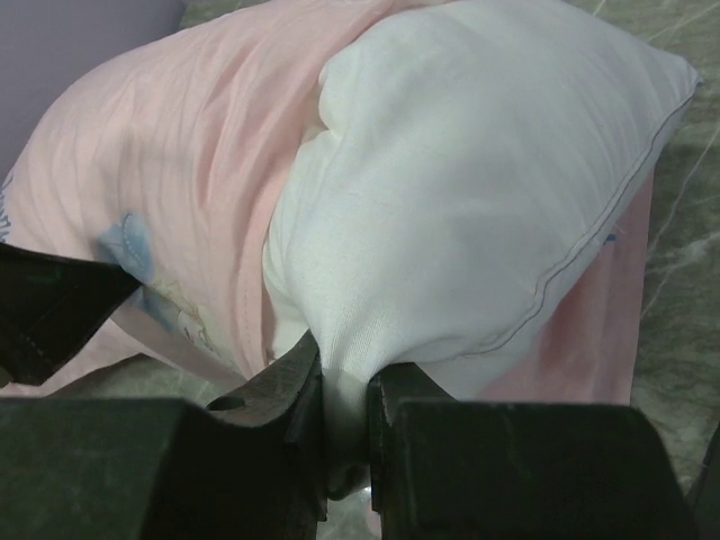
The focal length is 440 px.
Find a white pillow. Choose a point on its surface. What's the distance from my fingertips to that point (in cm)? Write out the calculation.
Where the fingertips would meet: pixel (353, 322), depth ≈ 14.9 cm
White pillow: pixel (493, 132), depth ≈ 14.5 cm
Ahead = object depth - fingertip depth = 14.5 - 14.9 = -0.4 cm
Right of the fingertips ≈ 4.6 cm
Down from the fingertips ≈ -6.3 cm
Total distance = √(ahead² + right² + down²) = √((-0.4)² + 4.6² + (-6.3)²) = 7.8 cm
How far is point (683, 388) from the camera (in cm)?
32.0
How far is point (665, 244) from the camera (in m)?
0.352
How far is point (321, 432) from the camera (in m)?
0.096
